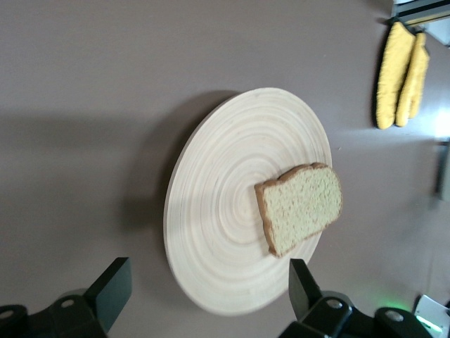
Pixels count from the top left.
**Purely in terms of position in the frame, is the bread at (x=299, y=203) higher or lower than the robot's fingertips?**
higher

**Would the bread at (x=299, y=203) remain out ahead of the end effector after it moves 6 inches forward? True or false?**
true

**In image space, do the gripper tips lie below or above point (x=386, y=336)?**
above

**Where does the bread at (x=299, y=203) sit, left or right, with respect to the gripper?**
right

